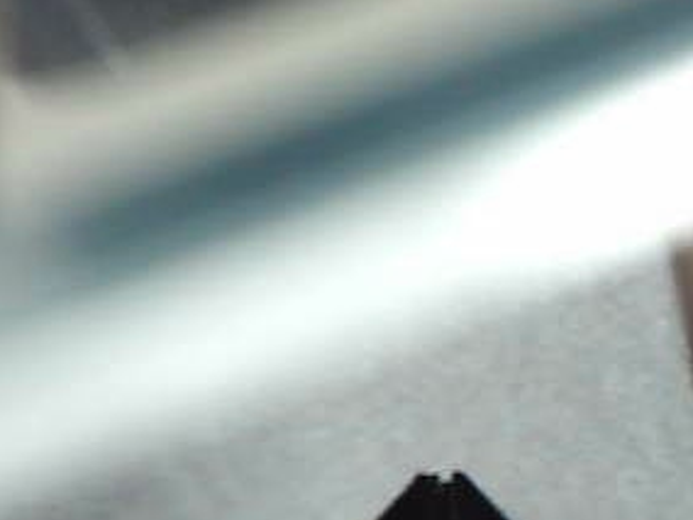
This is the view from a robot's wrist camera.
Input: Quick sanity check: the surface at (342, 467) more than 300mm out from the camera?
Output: no
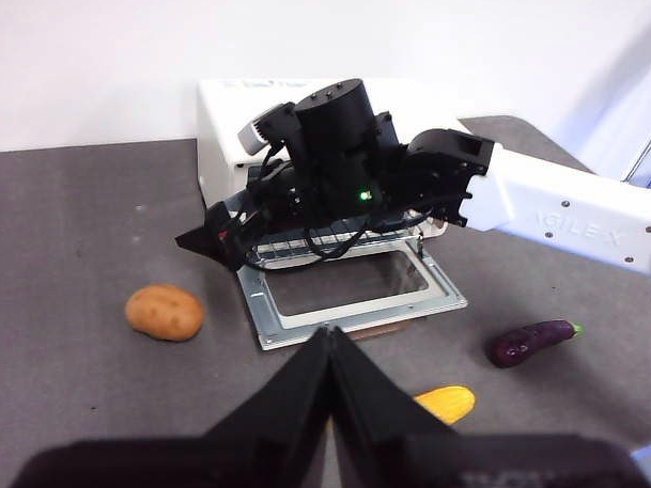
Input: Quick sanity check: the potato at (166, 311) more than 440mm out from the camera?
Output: yes
